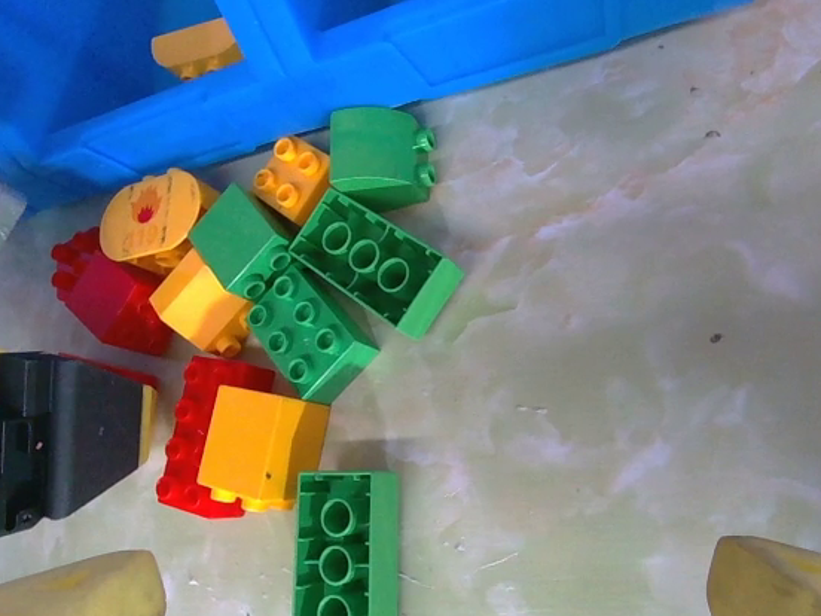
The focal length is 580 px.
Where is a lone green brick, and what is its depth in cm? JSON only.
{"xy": [344, 567], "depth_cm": 20.5}
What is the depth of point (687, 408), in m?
0.18
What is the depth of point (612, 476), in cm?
18.8
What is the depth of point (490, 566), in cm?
19.8
